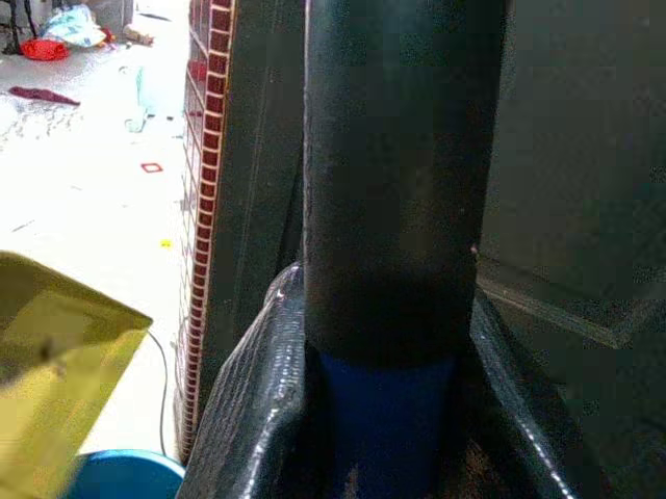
1. Is the surface at (393,108) at a shallower depth than the surface at (25,371)?
yes
2. Is the surface at (205,317) at a shallower depth than the surface at (557,88)?
no
3. Is the surface at (229,71) at a shallower depth than the surface at (49,389)?
yes
4. What's the as-the-crow-flies distance from the surface at (229,71) to the surface at (205,317)? Tell me briefly.
They're about 31.5cm apart.
5. what depth is the surface at (586,195) at
Tell me briefly.
Roughly 37.2cm.
6. how far the surface at (49,389) from the surface at (586,195)
Tell me briefly.
Estimated: 63.6cm.
7. How much is the distance from the surface at (393,108) to the surface at (25,371)? Tell me briefly.
Estimated: 61.5cm.
